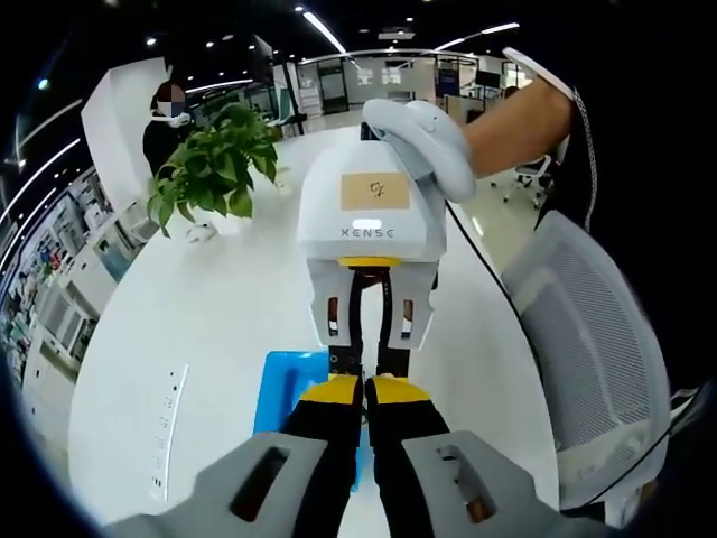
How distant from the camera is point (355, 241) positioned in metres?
0.086

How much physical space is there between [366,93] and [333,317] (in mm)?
6026

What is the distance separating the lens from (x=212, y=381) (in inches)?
11.67

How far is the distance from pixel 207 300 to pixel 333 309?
411 millimetres

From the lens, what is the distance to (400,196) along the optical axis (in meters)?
0.084

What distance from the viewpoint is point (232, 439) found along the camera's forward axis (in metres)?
0.230

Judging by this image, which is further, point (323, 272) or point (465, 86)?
point (465, 86)

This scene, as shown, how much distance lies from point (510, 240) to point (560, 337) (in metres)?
1.503

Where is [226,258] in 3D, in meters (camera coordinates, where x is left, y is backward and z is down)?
(0.339, -0.520, -0.030)

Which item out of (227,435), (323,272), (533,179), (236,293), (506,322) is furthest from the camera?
(533,179)

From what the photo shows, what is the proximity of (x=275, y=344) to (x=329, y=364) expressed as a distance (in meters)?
0.224

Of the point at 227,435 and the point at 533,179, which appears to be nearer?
the point at 227,435

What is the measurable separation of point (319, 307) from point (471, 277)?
32.5 cm

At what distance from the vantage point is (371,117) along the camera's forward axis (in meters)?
0.090

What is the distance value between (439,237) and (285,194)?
714mm

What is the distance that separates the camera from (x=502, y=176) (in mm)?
2266

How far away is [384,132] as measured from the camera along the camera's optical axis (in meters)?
0.094

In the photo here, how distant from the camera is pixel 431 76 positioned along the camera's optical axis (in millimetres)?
3922

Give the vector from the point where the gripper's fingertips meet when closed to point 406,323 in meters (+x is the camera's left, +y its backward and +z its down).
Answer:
(-0.025, -0.039, -0.023)

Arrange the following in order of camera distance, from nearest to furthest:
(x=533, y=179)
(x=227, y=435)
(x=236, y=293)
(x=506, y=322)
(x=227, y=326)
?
(x=227, y=435)
(x=506, y=322)
(x=227, y=326)
(x=236, y=293)
(x=533, y=179)

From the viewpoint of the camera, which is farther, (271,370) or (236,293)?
(236,293)

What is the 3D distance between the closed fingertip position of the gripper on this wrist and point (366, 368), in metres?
0.204

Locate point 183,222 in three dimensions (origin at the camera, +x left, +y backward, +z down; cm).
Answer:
(72.9, -74.1, -19.4)

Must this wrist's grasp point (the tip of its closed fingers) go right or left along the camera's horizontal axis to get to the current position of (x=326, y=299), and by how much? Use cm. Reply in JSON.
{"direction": "left", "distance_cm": 2.8}

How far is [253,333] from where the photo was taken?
0.361 m

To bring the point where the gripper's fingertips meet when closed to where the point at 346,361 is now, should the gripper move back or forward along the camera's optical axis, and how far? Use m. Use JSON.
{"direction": "forward", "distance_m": 0.042}

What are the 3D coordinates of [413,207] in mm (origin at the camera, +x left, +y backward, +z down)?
(-19, -84, -23)
